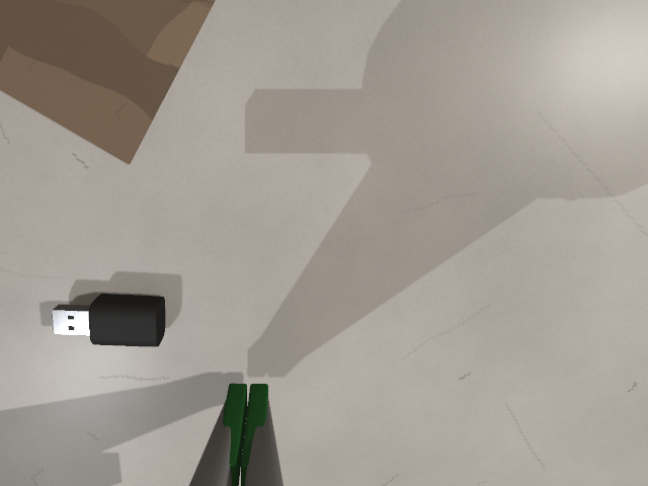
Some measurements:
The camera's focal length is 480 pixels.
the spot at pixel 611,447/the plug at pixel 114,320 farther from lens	spot at pixel 611,447
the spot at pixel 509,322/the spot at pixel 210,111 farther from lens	spot at pixel 509,322
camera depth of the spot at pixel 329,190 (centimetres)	14.8
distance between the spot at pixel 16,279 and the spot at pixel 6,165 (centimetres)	3.6
